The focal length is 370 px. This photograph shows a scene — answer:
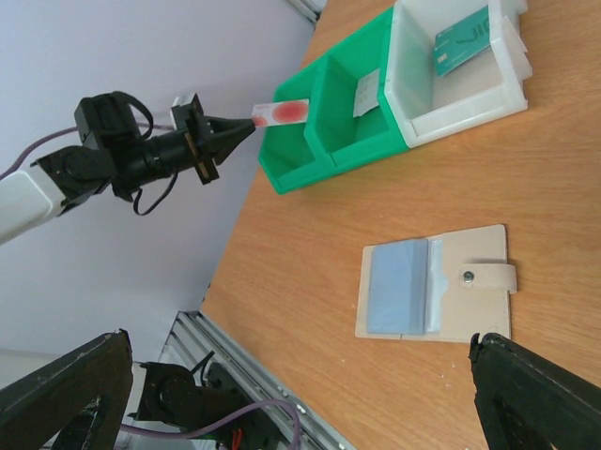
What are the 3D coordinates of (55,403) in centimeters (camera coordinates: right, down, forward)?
(-4.5, 3.4, 6.8)

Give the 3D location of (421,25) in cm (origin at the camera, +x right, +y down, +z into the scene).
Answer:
(15.1, -24.2, 44.9)

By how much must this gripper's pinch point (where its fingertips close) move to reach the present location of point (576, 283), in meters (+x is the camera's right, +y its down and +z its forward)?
(0.205, 0.012, 0.174)

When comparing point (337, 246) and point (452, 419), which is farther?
point (337, 246)

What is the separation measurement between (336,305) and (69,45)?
598 millimetres

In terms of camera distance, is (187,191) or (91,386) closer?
(91,386)

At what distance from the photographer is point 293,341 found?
1.569 ft

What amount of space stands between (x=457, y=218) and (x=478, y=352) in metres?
0.298

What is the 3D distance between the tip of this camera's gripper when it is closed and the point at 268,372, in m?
0.438

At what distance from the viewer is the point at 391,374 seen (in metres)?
0.357

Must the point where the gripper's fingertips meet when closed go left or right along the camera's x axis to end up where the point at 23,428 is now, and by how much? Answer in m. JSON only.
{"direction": "left", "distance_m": 0.046}

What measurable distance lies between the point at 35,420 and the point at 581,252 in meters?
0.334

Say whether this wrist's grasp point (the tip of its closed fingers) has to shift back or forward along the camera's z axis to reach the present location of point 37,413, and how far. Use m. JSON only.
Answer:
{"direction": "back", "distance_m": 0.032}

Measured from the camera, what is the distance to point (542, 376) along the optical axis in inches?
2.67

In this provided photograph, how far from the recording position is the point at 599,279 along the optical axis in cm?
26.0

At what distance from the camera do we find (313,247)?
1.698 feet

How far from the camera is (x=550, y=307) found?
0.908 ft

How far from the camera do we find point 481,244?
33.4cm

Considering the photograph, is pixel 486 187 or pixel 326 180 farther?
pixel 326 180

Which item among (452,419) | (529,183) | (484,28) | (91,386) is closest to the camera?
(91,386)

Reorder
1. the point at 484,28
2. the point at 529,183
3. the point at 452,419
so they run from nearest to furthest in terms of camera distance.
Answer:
the point at 452,419, the point at 529,183, the point at 484,28

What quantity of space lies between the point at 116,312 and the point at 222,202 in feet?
0.977

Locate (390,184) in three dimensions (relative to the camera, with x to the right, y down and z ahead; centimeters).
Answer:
(11.2, -4.6, 45.0)

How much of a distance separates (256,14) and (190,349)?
2.269ft

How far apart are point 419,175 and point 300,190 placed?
0.719 feet

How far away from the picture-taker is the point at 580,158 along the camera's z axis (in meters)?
0.298

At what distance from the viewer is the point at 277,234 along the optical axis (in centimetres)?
59.9
